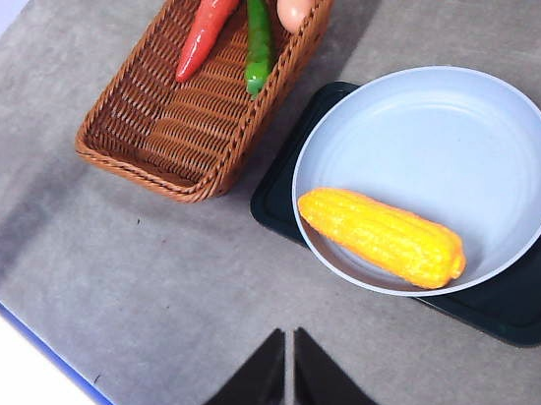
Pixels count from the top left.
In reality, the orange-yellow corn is 4.3 centimeters wide.
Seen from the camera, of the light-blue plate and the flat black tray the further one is the light-blue plate.
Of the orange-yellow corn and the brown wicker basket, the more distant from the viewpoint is the brown wicker basket.
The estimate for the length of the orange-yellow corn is 13.3 centimeters.
